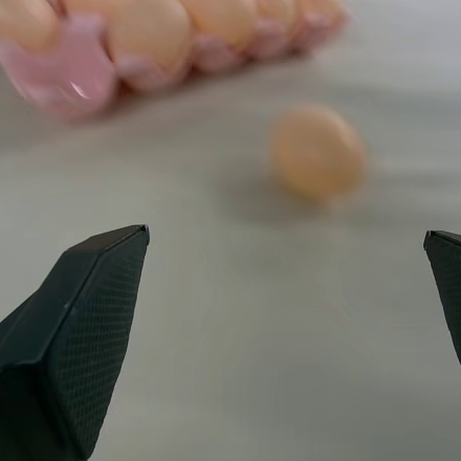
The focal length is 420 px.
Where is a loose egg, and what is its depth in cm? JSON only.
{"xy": [319, 153], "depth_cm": 18.2}
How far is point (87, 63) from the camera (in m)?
0.205
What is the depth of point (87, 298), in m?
0.066
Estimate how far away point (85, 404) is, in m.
0.066
